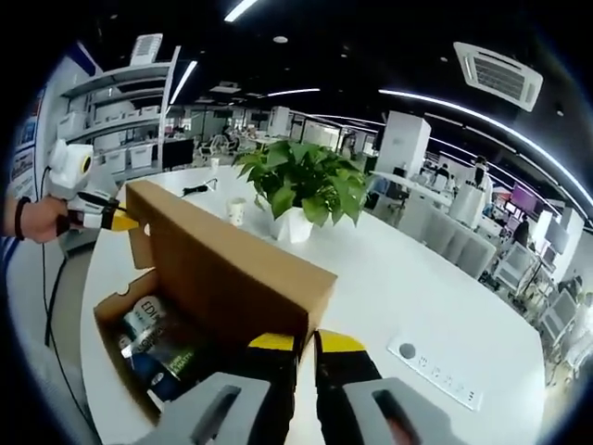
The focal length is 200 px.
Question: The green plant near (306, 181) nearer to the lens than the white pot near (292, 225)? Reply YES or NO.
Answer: YES

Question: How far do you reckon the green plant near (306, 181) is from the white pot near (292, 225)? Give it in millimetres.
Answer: 139 millimetres or so.

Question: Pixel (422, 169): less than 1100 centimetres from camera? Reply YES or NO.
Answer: YES

